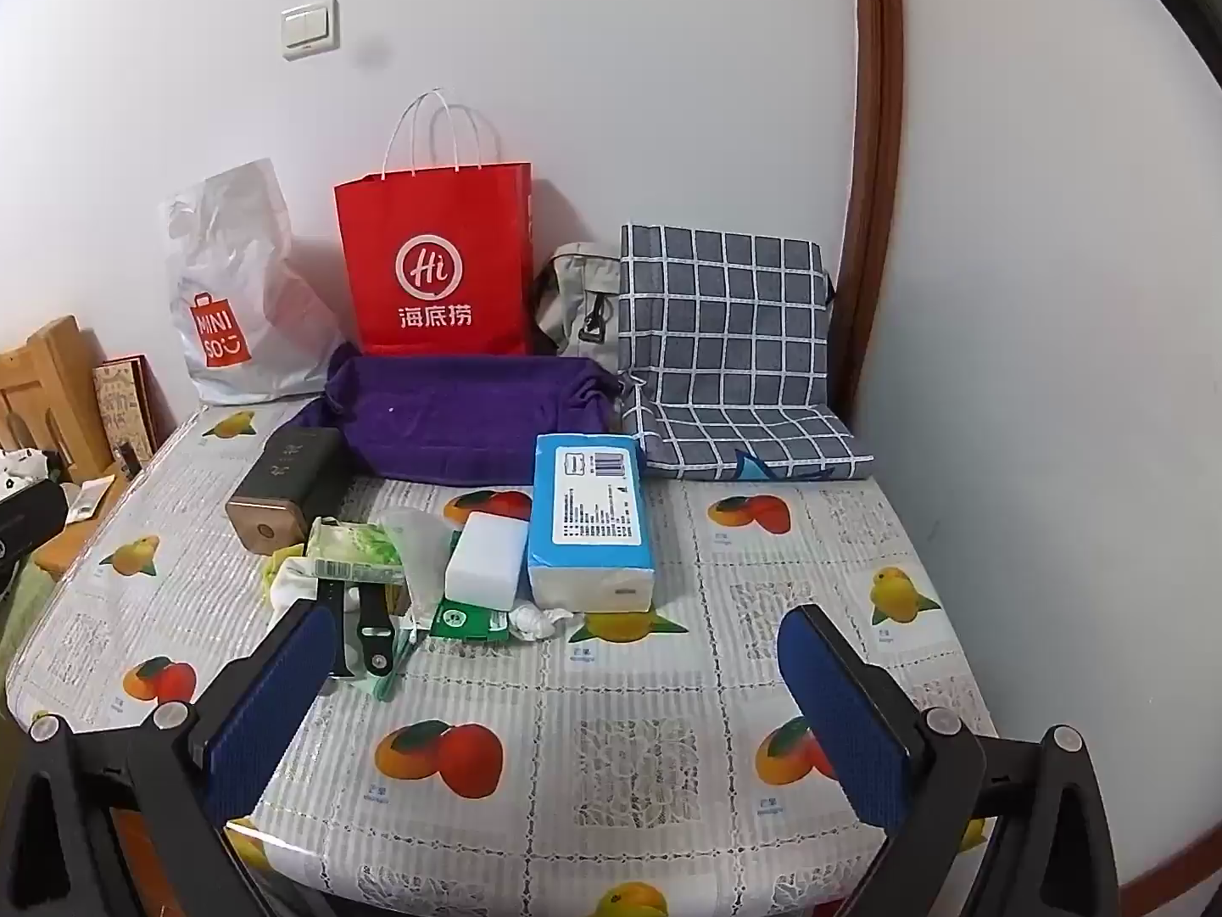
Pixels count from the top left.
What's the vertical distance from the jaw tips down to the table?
22.1 cm
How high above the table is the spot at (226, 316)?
14.9 cm
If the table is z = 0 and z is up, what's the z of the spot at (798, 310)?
12.4 cm
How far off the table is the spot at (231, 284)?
18.8 cm
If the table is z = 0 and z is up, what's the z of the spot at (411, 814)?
0.0 cm
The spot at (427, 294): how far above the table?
12.1 cm
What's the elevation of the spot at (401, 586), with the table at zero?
2.1 cm
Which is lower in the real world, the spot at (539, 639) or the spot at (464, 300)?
the spot at (539, 639)
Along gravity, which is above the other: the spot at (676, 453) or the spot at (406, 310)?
the spot at (406, 310)
